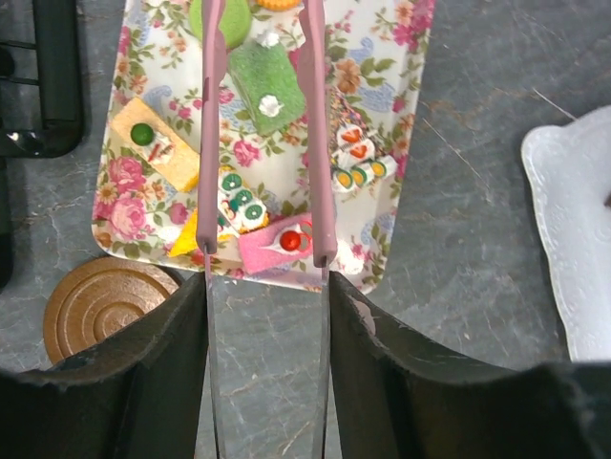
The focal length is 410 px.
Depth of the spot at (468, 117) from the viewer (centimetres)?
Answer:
32.4 centimetres.
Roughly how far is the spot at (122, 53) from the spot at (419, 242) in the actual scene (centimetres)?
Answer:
25.6 centimetres.
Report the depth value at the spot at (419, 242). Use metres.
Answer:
0.324 metres.
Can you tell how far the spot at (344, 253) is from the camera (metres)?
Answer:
0.314 metres.
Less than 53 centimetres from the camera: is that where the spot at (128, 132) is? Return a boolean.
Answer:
True
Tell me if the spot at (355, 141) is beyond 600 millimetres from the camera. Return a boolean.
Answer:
False
